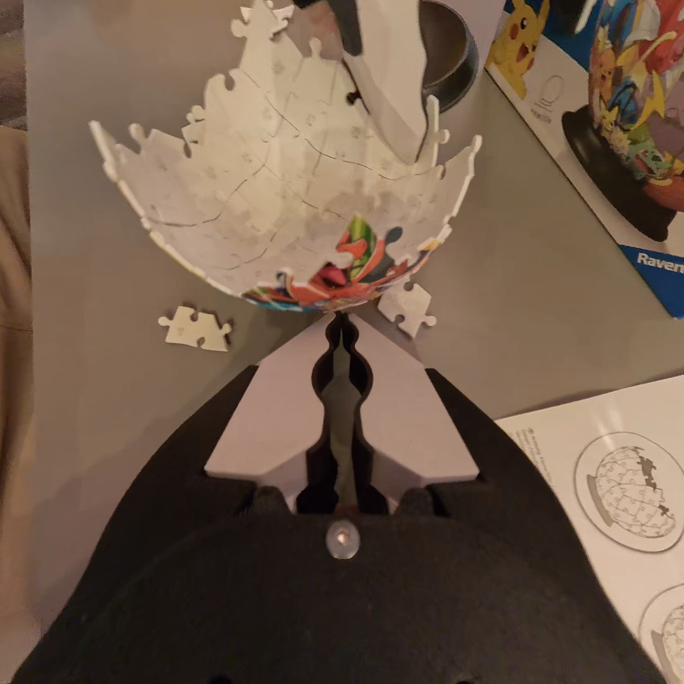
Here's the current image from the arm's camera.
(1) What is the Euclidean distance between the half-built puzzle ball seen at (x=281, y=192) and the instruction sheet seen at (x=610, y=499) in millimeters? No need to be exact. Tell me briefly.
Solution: Approximately 225 mm.
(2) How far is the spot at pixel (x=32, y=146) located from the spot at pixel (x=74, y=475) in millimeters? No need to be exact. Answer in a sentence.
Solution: My estimate is 244 mm.
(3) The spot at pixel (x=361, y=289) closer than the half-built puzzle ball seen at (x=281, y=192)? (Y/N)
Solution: Y.
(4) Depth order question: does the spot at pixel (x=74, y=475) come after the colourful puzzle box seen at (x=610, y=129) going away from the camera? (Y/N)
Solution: Y.
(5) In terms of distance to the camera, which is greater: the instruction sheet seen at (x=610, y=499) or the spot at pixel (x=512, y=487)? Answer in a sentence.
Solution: The more distant is the instruction sheet seen at (x=610, y=499).
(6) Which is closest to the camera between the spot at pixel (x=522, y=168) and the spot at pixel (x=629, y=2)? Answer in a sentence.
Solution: That would be the spot at pixel (x=629, y=2).
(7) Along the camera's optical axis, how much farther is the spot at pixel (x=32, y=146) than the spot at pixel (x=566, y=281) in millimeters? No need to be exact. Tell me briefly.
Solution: Estimated 59 mm.
